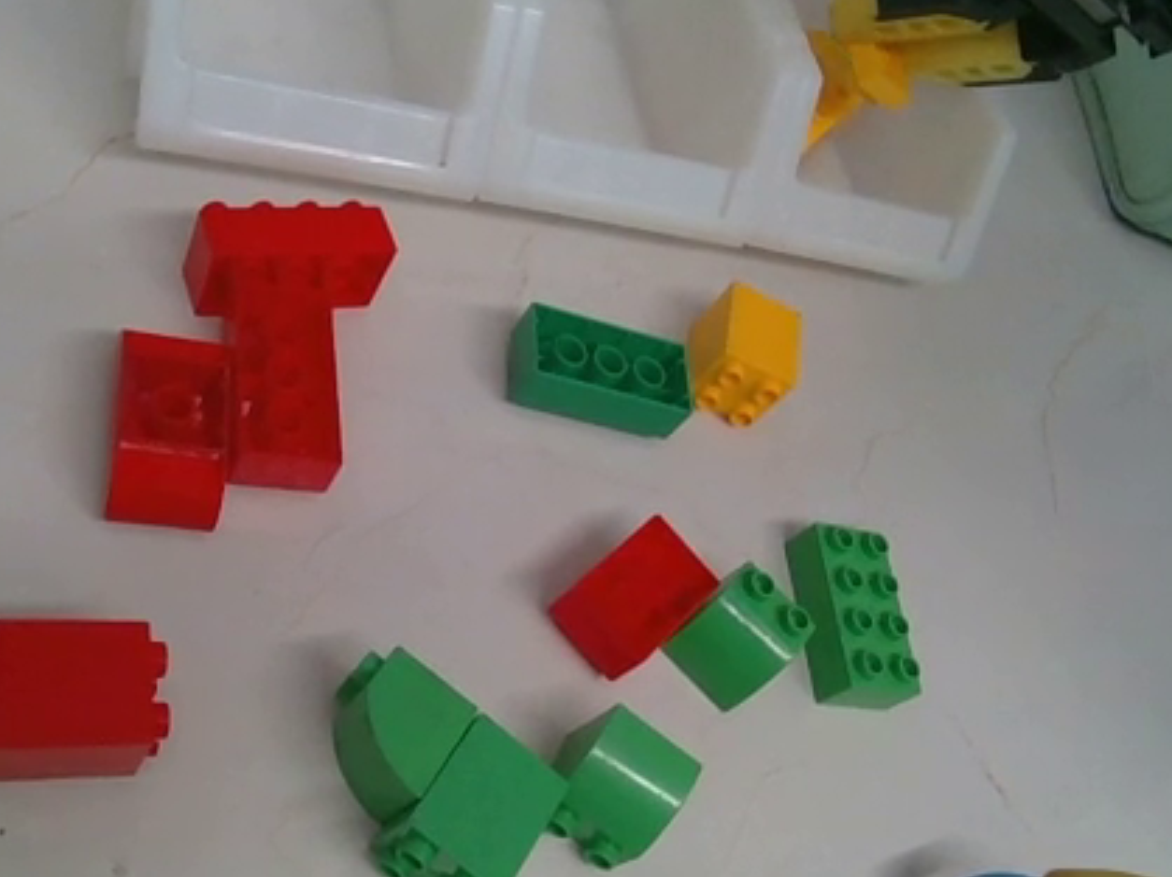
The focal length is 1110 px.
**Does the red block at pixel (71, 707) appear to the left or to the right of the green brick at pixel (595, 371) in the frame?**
left

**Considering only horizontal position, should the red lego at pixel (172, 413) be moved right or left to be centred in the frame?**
right

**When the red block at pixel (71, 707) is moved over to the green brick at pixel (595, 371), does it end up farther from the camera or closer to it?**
farther

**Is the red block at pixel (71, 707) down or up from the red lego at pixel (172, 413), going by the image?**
down

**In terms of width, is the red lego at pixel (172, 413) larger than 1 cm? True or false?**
True

